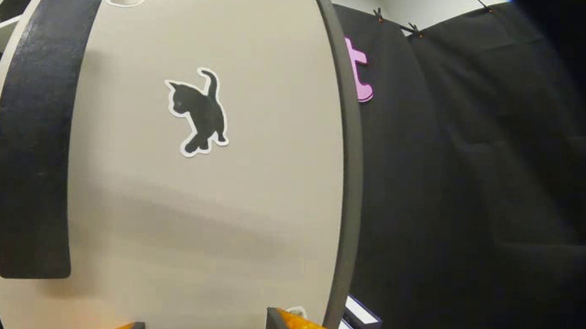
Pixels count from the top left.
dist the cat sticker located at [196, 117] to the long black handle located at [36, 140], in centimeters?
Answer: 8.8
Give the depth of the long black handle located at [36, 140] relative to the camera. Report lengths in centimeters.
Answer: 7.6
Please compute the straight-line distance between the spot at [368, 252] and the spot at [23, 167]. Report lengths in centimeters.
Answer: 84.8
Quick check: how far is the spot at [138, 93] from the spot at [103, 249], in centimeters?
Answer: 9.9
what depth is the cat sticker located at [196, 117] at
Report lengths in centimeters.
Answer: 14.5
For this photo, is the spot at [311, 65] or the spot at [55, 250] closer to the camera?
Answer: spot at [55, 250]
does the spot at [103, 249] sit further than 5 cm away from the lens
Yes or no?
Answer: Yes.
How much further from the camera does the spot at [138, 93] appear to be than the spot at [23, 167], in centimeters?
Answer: 5.5
